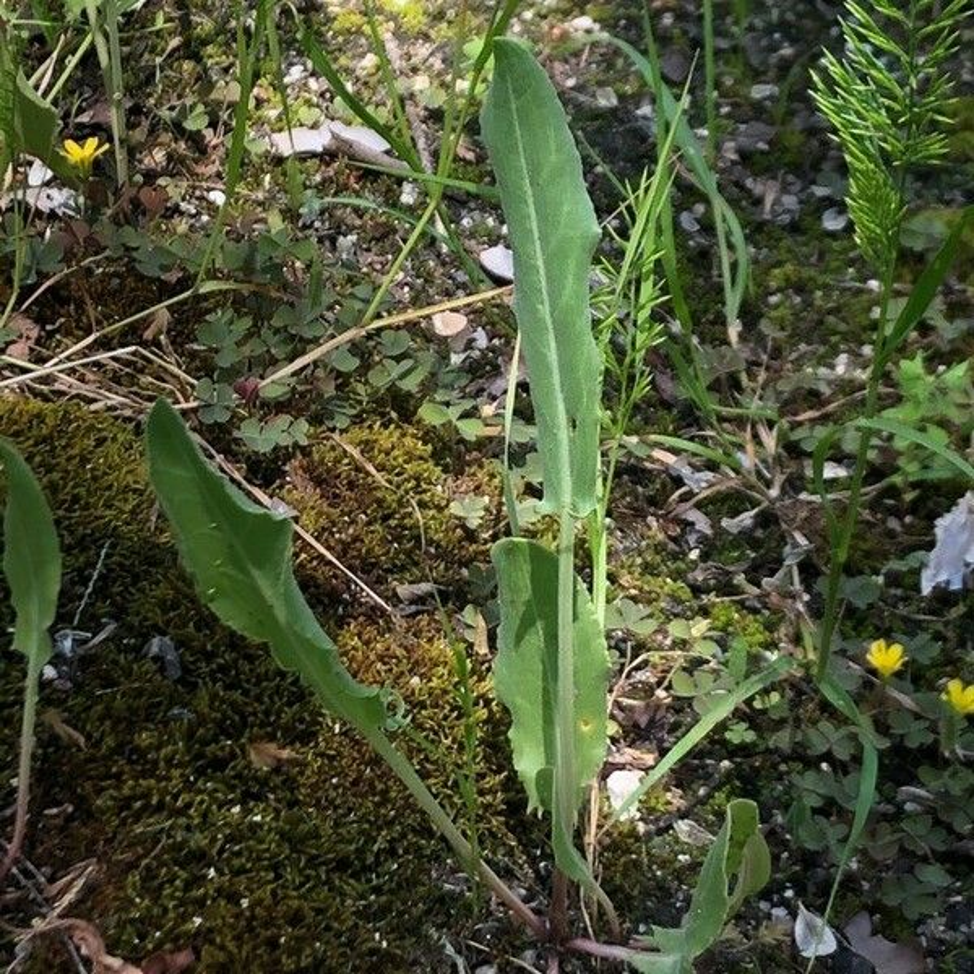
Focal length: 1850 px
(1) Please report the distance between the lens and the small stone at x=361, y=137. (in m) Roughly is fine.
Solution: That's 0.46 meters.
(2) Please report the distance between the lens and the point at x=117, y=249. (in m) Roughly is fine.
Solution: That's 0.42 meters.
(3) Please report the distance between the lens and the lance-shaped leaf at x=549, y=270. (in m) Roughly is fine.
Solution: That's 0.34 meters.
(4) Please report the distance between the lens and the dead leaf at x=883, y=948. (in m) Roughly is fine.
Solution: That's 0.35 meters.
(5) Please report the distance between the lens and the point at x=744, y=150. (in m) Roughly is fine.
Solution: That's 0.47 meters.
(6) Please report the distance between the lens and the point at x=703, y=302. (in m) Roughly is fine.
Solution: That's 0.44 meters.
